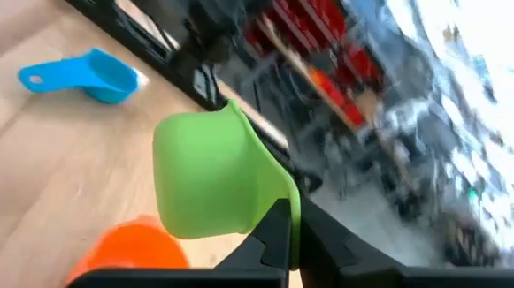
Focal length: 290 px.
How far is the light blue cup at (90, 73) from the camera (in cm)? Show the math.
True size ≈ 11.5 cm
Endpoints: (32, 65), (137, 81)
Apparent size = √((137 - 32)² + (81 - 65)²) = 106 px
Depth = focal length · true size / apparent size = 290 · 11.5 / 106 = 31.5 cm
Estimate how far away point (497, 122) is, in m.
3.905
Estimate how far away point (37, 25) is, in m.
0.347
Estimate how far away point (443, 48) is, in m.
3.953
